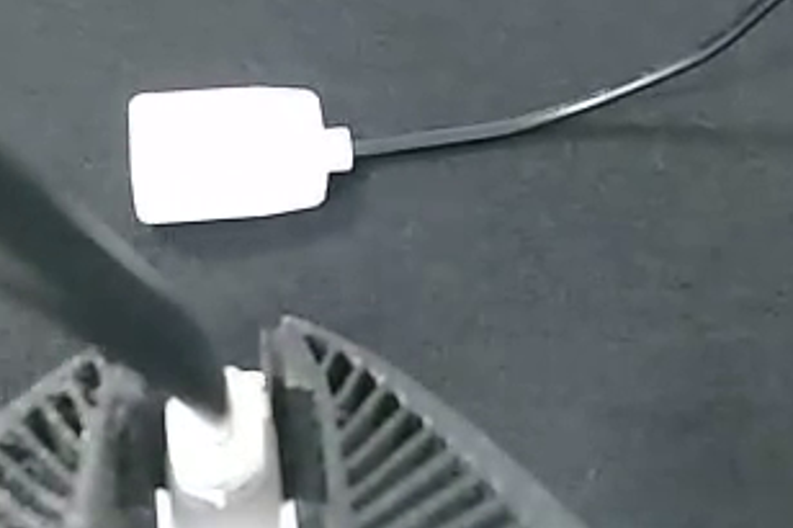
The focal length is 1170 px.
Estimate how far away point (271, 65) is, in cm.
31.4
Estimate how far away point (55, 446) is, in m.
0.105
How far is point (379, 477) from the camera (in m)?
0.100
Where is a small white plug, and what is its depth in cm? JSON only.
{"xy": [238, 153], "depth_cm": 28.5}
